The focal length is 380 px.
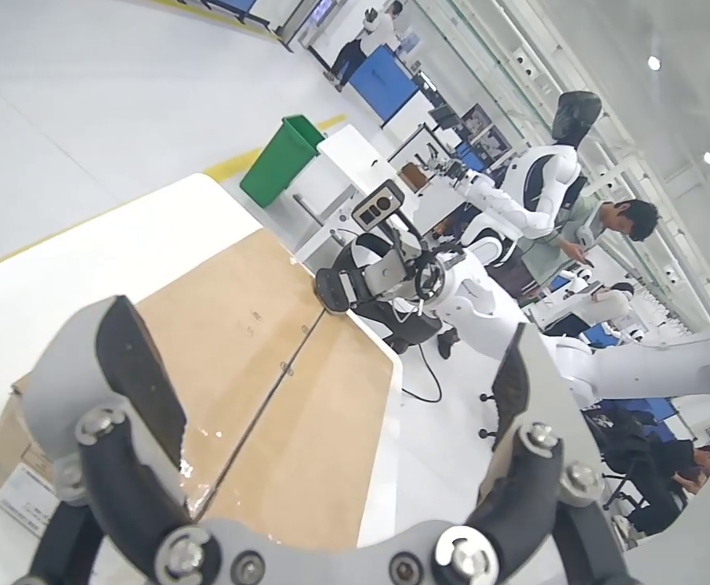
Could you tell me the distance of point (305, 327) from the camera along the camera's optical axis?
1.259 feet

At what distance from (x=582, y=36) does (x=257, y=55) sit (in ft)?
13.73

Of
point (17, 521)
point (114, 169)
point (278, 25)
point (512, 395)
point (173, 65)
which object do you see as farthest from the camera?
point (278, 25)

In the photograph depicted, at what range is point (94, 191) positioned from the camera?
1297 mm

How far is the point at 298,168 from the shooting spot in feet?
6.46

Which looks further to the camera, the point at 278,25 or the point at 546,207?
the point at 278,25

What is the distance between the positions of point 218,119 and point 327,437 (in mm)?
2586

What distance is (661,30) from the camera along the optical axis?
14.809 ft

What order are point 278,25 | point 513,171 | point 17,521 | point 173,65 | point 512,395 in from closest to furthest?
point 512,395 → point 17,521 → point 513,171 → point 173,65 → point 278,25

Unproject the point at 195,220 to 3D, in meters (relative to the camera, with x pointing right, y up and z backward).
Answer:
(-0.267, 0.122, -0.612)

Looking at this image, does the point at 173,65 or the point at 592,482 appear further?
the point at 173,65

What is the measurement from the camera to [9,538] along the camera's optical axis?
0.778 feet

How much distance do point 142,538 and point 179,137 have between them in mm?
2248

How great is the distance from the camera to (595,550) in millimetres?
70

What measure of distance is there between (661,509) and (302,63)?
20.733 feet

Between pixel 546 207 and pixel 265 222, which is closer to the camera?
pixel 546 207

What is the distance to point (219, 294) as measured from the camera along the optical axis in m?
0.31

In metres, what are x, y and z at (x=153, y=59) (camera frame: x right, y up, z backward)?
(-1.245, 1.452, -2.225)

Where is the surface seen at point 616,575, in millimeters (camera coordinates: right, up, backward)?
(47, -51, -65)

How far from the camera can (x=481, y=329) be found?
0.56 meters

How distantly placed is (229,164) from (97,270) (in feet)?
6.35

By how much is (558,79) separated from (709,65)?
5.744 ft

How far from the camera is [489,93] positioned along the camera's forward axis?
5652 millimetres
